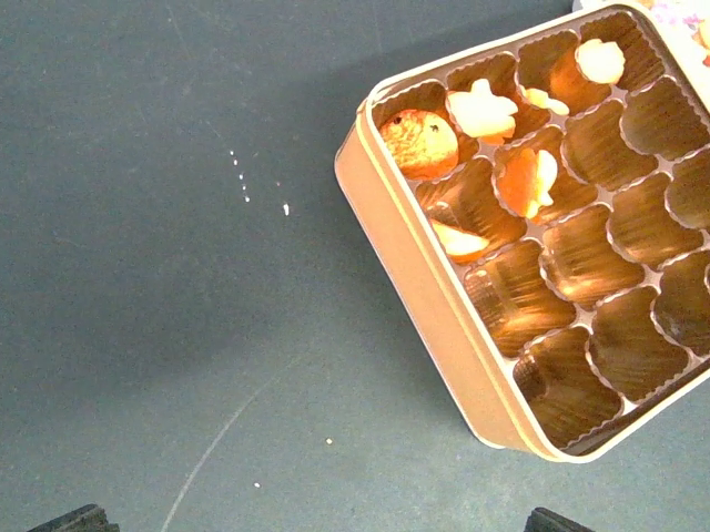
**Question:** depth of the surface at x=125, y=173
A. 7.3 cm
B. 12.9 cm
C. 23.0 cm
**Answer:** C.

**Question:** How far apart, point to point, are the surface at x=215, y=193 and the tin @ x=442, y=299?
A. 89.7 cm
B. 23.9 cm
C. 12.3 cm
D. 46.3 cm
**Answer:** C.

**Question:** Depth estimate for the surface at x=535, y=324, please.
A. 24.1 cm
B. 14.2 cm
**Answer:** A.

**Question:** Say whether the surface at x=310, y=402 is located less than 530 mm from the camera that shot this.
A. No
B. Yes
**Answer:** B.

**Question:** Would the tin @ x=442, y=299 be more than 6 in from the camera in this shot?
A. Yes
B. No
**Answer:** A.

